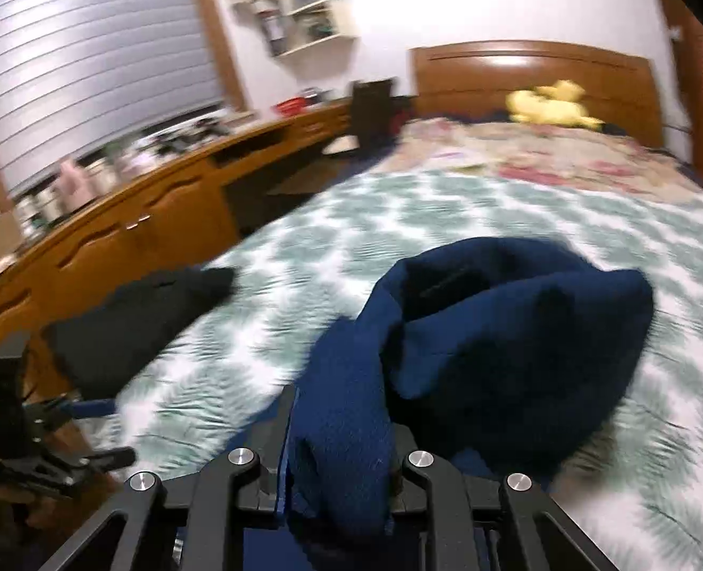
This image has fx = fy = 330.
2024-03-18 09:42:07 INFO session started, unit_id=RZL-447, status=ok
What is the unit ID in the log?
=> The unit ID is RZL-447.
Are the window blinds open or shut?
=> The window blinds are shut.
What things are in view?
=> Bed, blue cloth, wooden desk, yellow plush toy, window blinds, robot grippers
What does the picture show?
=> A gripper holds a dark blue cloth over a bed with a leaf-patterned cover, in a bedroom with a long wooden desk along the window.
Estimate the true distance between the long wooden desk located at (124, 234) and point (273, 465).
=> 116.1 cm
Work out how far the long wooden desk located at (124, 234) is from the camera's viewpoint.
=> 92.2 cm
